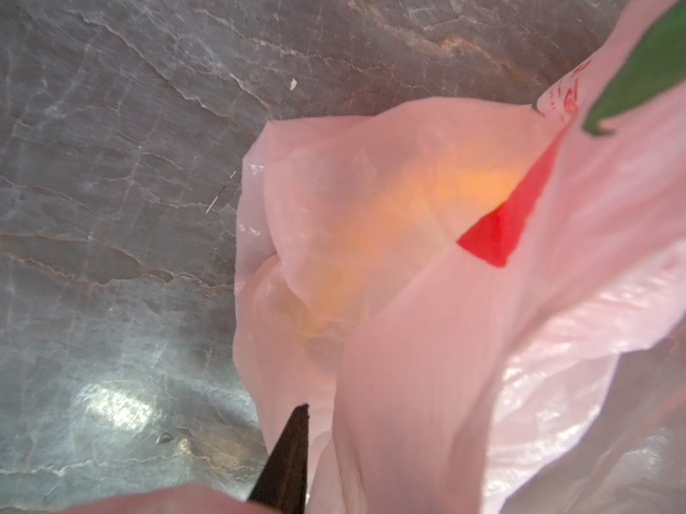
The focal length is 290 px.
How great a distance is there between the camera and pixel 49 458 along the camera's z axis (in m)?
0.125

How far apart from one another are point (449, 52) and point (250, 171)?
155mm

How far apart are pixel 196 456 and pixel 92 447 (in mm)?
44

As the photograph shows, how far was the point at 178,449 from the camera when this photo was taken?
0.458 feet

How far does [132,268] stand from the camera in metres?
0.135

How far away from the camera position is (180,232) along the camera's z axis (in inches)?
5.60

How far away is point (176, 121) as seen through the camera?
14.3cm

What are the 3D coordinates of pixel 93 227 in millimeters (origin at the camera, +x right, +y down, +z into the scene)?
(-113, -13, 131)

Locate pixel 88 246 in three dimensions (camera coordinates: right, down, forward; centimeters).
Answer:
(-11.5, -0.5, 13.1)

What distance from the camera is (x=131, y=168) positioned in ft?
0.448

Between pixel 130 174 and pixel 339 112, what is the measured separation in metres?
0.112

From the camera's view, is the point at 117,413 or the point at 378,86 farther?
the point at 378,86

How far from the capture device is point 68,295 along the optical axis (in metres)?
0.128

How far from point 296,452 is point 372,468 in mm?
20

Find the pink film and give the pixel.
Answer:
[446,347]

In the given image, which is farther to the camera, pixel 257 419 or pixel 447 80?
pixel 447 80

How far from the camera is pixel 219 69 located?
15.0 cm

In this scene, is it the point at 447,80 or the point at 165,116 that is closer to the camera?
the point at 165,116
